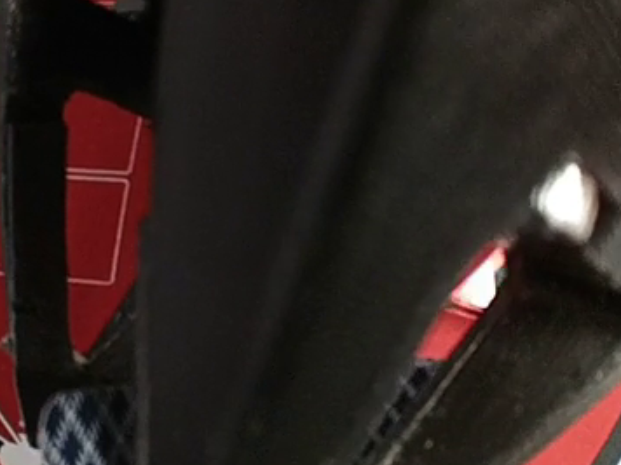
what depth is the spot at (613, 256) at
Around 4.7 cm.
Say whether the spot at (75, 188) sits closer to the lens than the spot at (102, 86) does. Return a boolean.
False
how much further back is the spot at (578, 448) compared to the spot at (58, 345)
Around 7.1 cm.
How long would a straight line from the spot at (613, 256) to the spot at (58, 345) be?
Around 8.5 cm.
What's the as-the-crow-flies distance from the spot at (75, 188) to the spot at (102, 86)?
Around 9.9 cm.
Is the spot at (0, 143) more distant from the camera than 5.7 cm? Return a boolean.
True
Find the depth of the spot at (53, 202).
Around 8.8 cm.
